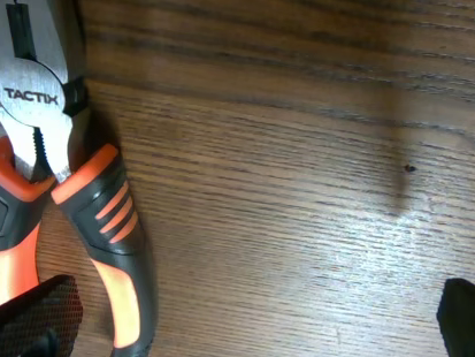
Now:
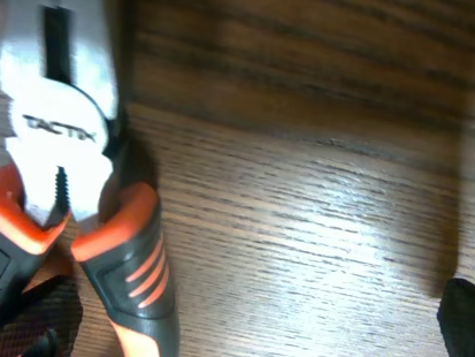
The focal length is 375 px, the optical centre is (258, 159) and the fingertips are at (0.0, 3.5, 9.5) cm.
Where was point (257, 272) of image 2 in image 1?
[211, 222]
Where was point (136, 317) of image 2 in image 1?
[109, 252]
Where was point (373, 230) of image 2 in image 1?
[303, 176]
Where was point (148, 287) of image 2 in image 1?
[117, 224]
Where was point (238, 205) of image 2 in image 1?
[185, 161]
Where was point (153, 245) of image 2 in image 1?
[117, 188]
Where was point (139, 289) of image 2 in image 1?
[108, 226]
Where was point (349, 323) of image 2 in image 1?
[299, 267]
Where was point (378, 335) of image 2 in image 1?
[328, 278]
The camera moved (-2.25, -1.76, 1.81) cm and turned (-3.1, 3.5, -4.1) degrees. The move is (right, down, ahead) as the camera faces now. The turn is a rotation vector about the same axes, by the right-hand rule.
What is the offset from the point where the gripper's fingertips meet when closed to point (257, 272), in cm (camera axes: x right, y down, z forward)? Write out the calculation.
Match in image 1: (211, 222)
Lens distortion: small
Without the rotation = (211, 222) rotated by (3.1, -3.5, 4.1) degrees = (184, 197)
Shift in y = 197 − 272 = -75 px
Pixels from centre = 197 − 159 = 38 px
Depth = (focal length × move down − pixels from centre × move ahead) ÷ shift = (375 × (-1.76) − 38 × 1.81) ÷ (-75) = (-660 − 68.78) ÷ (-75) = -728.78 ÷ (-75) = 9.7 cm
Right of the camera = (x − centre x) × depth ÷ focal length = (257 − 258) × 9.7 ÷ 375 = 0.0 cm
Down from the camera = (y − centre y) × depth ÷ focal length = (272 − 159) × 9.7 ÷ 375 = 2.9 cm
Offset = (right, down, depth) − fingertips = (0.0, 2.9, 9.7) − (0.0, 3.5, 9.5) = (0.0, -0.6, 0.2) cm
Is that point where the fingertips would close? yes
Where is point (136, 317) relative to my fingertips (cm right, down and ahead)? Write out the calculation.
Match in image 1: (109, 252)
Lens distortion: small
Without the rotation = (109, 252) rotated by (3.1, -3.5, 4.1) degrees = (78, 221)
Shift in y = 221 − 317 = -96 px
Pixels from centre = 221 − 159 = 62 px
Depth = (focal length × move down − pixels from centre × move ahead) ÷ shift = (375 × (-1.76) − 62 × 1.81) ÷ (-96) = (-660 − 112.22) ÷ (-96) = -772.22 ÷ (-96) = 8.0 cm
Right of the camera = (x − centre x) × depth ÷ focal length = (136 − 258) × 8.0 ÷ 375 = -2.6 cm
Down from the camera = (y − centre y) × depth ÷ focal length = (317 − 159) × 8.0 ÷ 375 = 3.4 cm
Offset = (right, down, depth) − fingertips = (-2.6, 3.4, 8.0) − (0.0, 3.5, 9.5) = (-2.6, -0.1, -1.5) cm
Is that point where the fingertips would close? maybe
